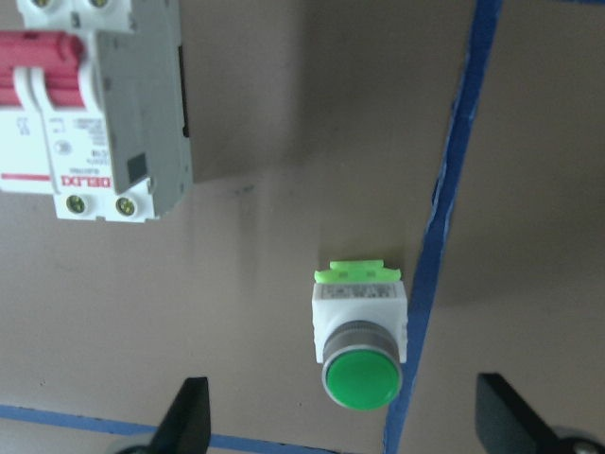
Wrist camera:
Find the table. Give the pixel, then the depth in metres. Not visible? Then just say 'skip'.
(x=285, y=313), 0.212 meters
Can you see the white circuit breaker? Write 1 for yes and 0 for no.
1
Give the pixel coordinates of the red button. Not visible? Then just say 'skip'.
skip
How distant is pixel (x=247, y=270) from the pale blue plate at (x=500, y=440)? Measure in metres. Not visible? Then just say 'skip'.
skip
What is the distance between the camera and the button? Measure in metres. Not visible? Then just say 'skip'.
approximately 0.150 meters
